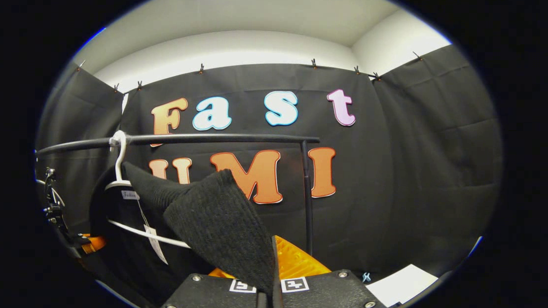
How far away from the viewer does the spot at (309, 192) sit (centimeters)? 41.3
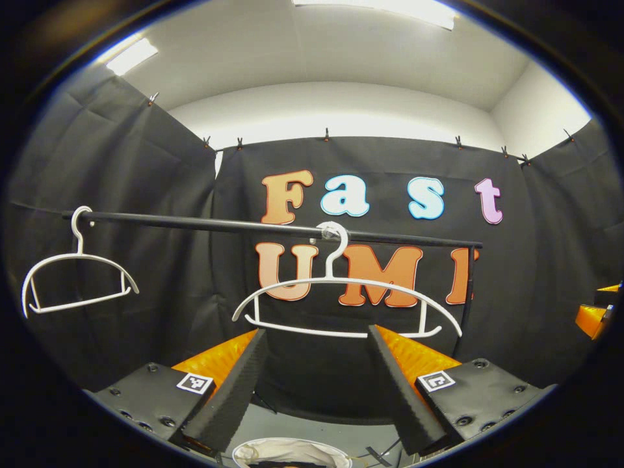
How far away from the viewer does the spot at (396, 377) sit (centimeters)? 7.3
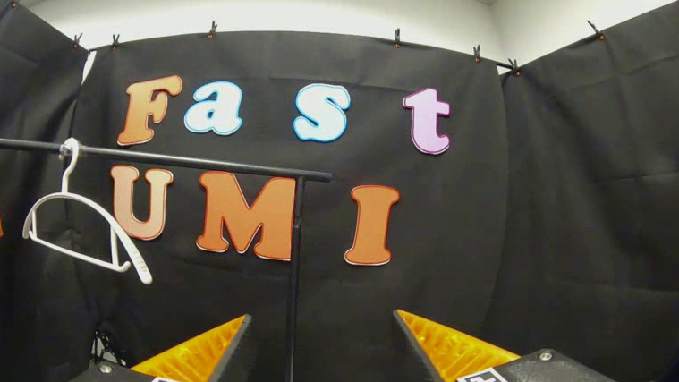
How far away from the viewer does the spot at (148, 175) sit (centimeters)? 94.5
